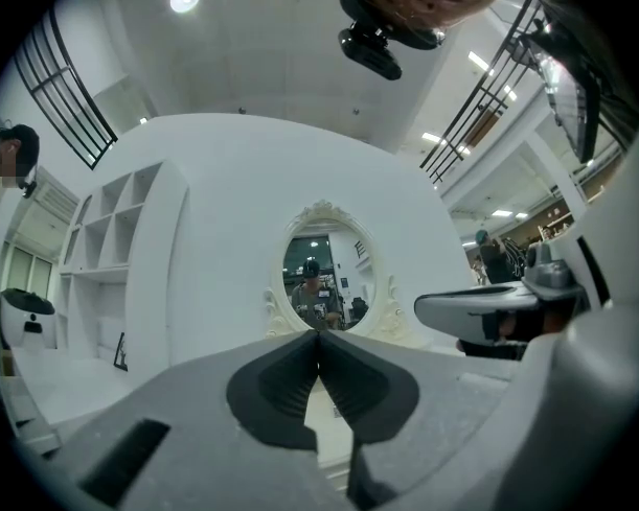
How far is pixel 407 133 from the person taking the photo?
3425 mm

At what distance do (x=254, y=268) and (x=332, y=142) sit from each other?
114.7 centimetres

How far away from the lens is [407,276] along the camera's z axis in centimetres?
79.3

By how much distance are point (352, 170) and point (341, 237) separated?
1.794ft

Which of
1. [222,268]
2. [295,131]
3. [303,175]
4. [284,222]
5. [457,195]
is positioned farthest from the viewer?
[457,195]

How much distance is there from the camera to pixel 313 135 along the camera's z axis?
1.14 m

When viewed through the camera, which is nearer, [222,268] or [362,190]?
[222,268]

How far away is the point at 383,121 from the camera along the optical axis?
3.40m

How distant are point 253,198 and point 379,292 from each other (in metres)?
0.85

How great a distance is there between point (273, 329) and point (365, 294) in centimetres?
45.7

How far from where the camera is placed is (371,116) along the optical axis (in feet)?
10.96

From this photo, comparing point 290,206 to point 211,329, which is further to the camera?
point 290,206

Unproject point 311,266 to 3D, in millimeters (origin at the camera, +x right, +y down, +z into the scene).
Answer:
(-41, 56, 766)

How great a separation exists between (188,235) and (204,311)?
0.43 metres

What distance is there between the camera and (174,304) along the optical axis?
22.87 inches

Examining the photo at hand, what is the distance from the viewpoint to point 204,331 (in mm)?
569

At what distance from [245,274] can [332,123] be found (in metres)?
4.87

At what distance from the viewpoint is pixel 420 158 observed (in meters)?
3.90

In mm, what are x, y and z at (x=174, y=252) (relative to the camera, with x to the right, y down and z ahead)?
(-777, -15, 665)

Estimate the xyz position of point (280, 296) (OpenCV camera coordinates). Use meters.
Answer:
(-0.164, 0.174, 0.647)

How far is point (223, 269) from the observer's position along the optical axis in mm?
681

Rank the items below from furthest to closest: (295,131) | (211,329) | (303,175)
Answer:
1. (295,131)
2. (303,175)
3. (211,329)

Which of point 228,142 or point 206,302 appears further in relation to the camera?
point 228,142
